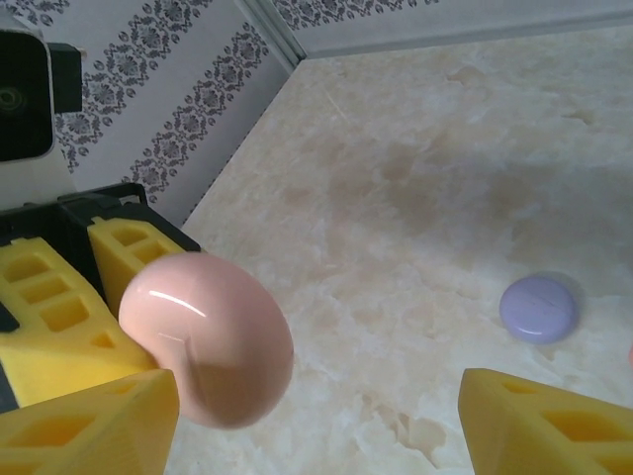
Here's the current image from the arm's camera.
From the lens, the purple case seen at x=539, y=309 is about 271 mm away.
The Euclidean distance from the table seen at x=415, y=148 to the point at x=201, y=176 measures 445 mm.
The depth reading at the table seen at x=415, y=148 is 447 mm.
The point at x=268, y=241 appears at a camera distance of 513 mm.
